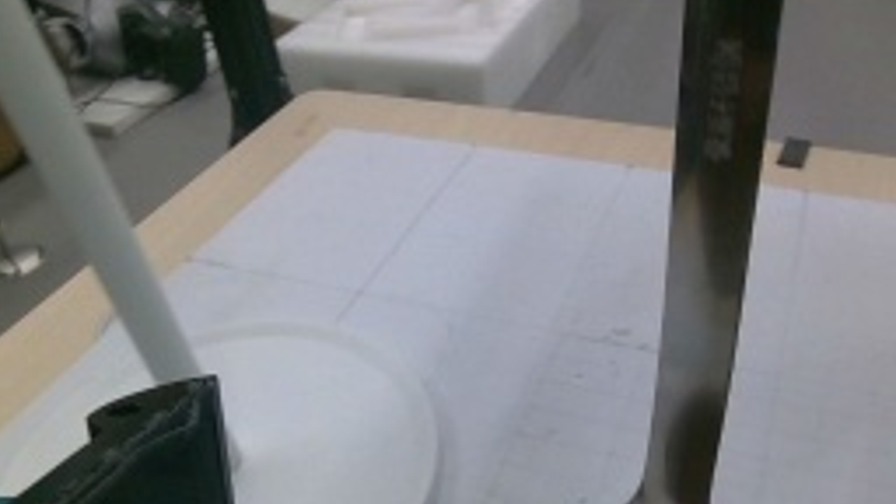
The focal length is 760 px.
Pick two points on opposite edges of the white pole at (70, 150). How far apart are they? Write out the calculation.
Real span ~ 1.9 cm
Endpoints: (37, 170), (89, 140)
Span in pixels = sqrt((89 - 37)**2 + (170 - 140)**2) = 60 px
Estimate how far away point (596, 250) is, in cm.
49.9
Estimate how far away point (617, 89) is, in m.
2.096
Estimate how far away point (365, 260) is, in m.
0.499
